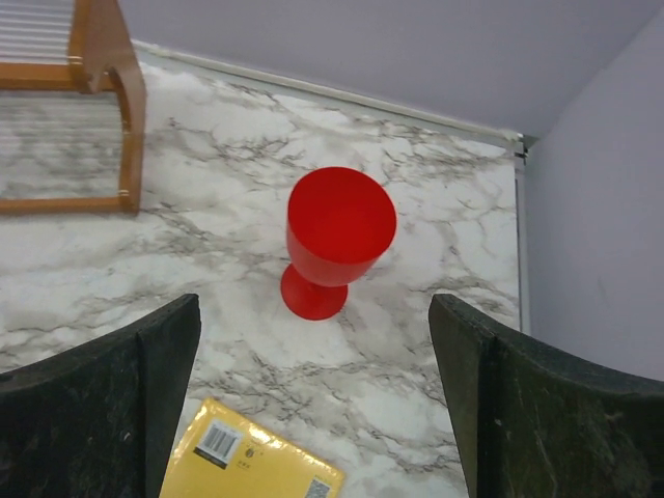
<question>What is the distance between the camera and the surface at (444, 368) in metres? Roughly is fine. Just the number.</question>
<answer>0.13</answer>
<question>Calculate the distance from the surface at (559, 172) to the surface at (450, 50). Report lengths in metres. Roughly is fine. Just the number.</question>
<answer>0.22</answer>
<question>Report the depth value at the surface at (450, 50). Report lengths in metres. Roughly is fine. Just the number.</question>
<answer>0.50</answer>
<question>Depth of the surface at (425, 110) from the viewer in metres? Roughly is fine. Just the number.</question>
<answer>0.58</answer>
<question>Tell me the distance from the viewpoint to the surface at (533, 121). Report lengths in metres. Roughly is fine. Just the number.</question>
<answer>0.58</answer>
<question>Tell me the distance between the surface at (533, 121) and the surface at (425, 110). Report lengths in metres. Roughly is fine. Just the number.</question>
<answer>0.16</answer>
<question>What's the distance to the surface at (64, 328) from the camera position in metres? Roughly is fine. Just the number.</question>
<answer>0.39</answer>
